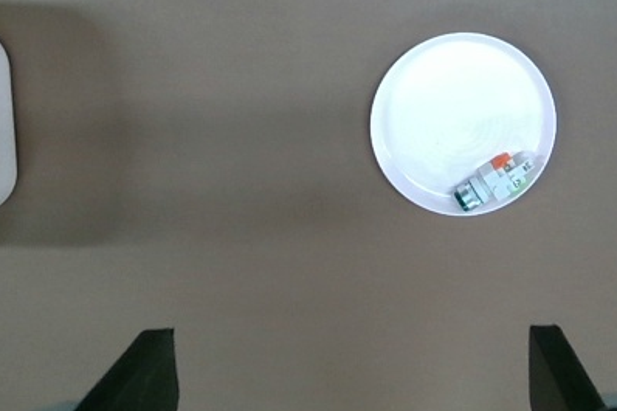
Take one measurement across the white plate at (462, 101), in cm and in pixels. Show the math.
True size ≈ 18.4 cm
Edges: (371, 124), (555, 124)
Size in pixels = 555 - 371 = 184 px
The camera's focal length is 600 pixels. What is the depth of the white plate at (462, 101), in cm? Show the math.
Depth = focal length * true size / size in pixels = 600 * 18.4 / 184 = 60.0 cm
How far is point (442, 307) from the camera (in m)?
0.646
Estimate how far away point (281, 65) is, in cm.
60.8
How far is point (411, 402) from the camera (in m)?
0.664
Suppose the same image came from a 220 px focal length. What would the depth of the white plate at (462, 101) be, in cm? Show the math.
Depth = focal length * true size / size in pixels = 220 * 18.4 / 184 = 22.0 cm
